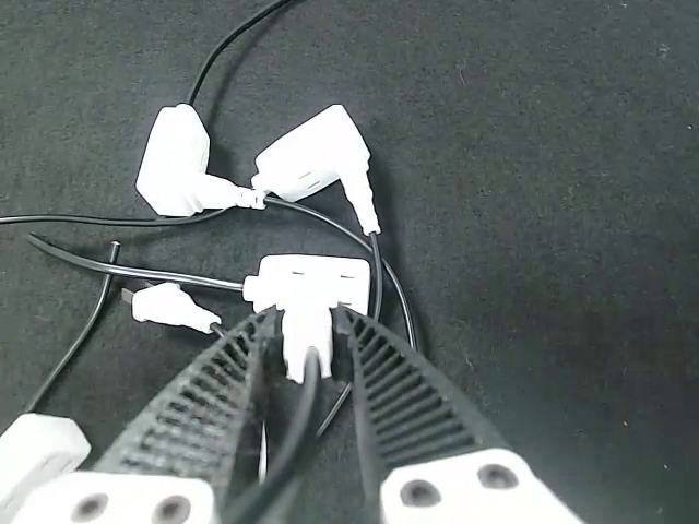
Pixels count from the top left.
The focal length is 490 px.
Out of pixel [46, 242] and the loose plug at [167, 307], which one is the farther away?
It would be pixel [46, 242].
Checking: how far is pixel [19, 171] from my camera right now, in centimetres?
Roughly 27.8 centimetres.
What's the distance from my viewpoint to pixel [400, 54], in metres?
That's 0.266 metres.
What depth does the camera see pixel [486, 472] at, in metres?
Looks like 0.078 metres.
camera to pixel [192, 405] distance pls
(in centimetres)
9.2 centimetres from the camera.
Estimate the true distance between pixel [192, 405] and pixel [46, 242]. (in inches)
It comes to 8.2 inches.
